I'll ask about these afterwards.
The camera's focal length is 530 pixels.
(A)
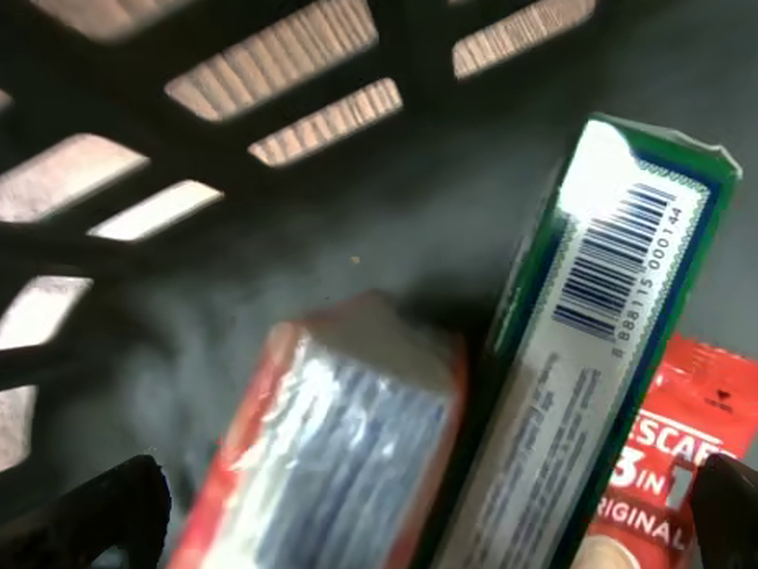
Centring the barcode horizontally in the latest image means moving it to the left.
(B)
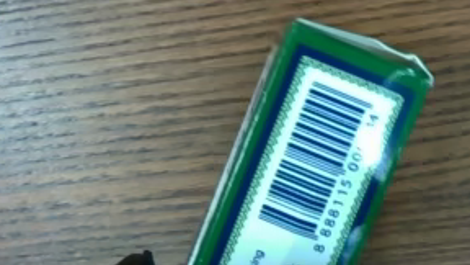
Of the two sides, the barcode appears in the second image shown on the right.
